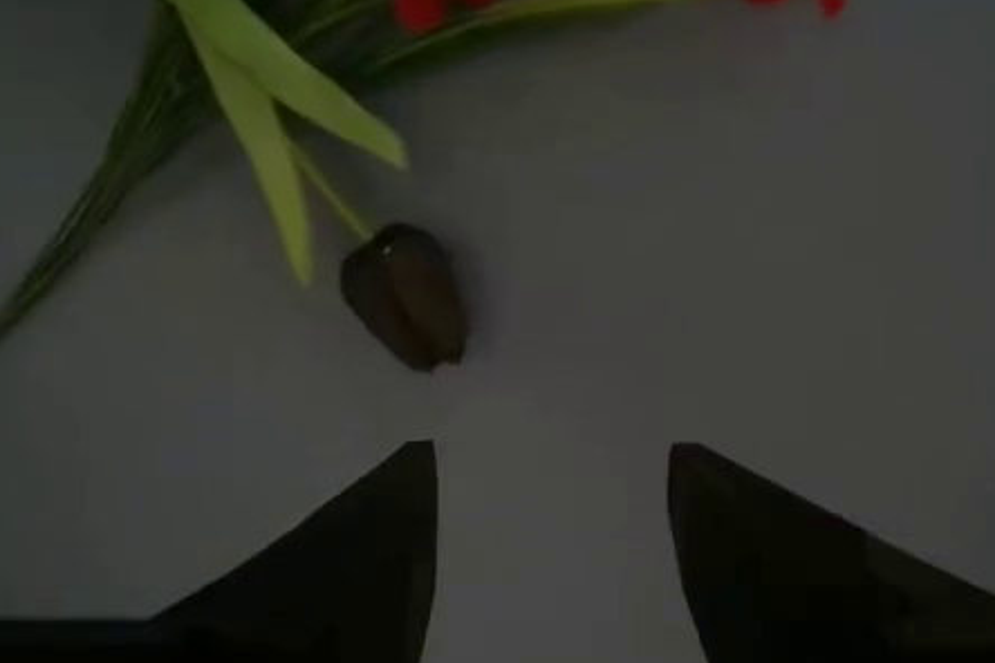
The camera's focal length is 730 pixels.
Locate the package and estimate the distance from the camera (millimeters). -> Not in view.
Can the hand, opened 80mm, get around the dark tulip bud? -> Yes.
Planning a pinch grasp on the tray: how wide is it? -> Not in view.
